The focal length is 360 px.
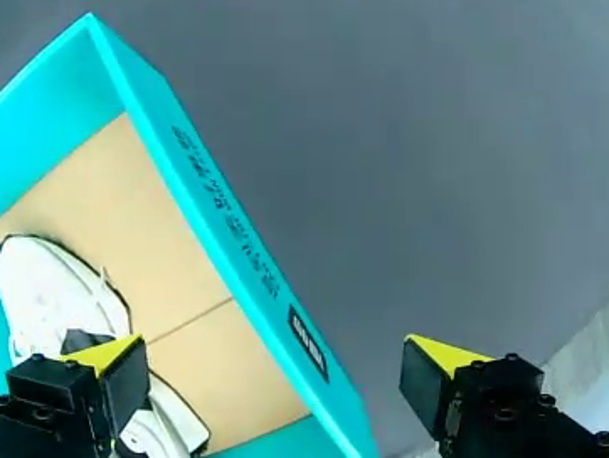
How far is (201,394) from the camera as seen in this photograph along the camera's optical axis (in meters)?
0.317

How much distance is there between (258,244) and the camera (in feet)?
0.934

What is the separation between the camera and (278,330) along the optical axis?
0.192 metres

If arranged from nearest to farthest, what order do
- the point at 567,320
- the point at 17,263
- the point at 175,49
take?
the point at 17,263
the point at 175,49
the point at 567,320

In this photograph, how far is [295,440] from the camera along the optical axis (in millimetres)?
289

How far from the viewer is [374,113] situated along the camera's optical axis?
12.23 inches

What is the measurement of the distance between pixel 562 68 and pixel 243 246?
417mm

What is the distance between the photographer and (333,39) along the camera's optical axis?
11.96 inches

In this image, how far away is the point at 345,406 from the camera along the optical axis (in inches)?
9.51

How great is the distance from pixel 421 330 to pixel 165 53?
0.371m

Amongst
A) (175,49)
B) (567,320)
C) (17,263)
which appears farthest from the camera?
(567,320)

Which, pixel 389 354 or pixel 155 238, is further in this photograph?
pixel 389 354

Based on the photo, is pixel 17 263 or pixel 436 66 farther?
pixel 436 66

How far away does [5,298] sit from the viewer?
0.237m

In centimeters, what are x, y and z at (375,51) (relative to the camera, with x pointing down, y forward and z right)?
(-16.8, 30.6, 7.1)

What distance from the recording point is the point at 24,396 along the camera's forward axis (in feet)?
0.189

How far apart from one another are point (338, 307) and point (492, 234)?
17.0 cm

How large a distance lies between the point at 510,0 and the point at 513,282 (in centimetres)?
32.3

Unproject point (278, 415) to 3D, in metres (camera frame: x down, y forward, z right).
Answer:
(0.187, 0.322, -0.023)

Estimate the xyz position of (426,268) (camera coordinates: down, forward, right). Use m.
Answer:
(0.038, 0.323, 0.116)

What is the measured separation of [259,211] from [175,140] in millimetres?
120

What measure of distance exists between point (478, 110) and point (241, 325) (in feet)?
1.020

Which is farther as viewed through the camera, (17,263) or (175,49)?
(175,49)
